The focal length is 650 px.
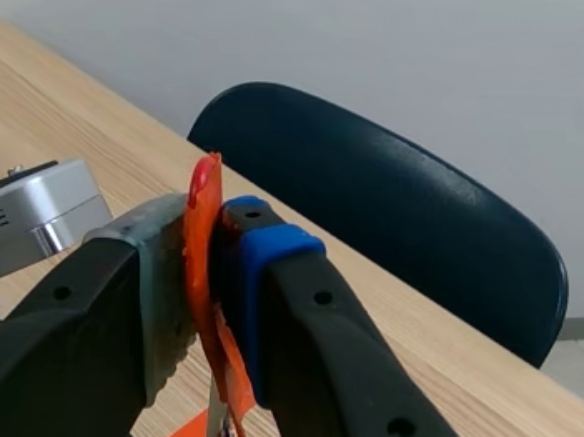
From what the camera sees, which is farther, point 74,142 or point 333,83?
point 333,83

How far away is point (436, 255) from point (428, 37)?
53.5 cm

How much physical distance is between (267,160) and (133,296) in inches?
24.51

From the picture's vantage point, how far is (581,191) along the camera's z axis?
1382mm

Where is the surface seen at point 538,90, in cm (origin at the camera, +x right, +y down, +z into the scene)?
(44.4, -23.2, 118.2)

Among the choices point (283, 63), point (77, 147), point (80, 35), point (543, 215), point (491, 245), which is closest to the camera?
point (491, 245)

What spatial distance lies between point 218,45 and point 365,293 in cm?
53.4

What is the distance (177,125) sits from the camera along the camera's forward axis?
1042 millimetres

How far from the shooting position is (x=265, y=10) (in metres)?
0.958

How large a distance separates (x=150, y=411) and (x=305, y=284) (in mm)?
382

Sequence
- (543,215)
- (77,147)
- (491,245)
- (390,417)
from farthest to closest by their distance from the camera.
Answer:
(543,215)
(77,147)
(491,245)
(390,417)

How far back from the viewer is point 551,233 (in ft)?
4.752

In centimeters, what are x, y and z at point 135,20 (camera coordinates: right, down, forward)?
(-22.3, -28.3, 91.7)

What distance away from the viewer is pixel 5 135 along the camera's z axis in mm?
661

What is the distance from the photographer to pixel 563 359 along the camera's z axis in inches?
66.36

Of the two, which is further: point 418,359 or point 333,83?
point 333,83

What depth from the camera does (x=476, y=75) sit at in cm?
112.8

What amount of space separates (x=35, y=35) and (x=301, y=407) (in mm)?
928

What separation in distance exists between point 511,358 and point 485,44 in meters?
0.680

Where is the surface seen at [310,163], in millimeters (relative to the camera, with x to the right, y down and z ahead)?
(19, -59, 704)

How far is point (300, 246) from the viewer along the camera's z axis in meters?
0.102

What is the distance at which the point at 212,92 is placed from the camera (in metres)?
1.021

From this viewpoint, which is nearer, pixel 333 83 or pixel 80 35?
pixel 80 35
